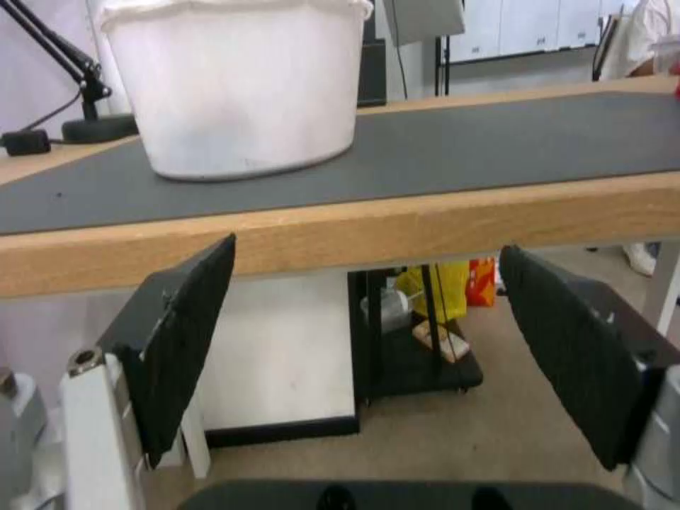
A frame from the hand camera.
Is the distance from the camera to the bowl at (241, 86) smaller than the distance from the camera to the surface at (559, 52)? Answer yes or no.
Yes.
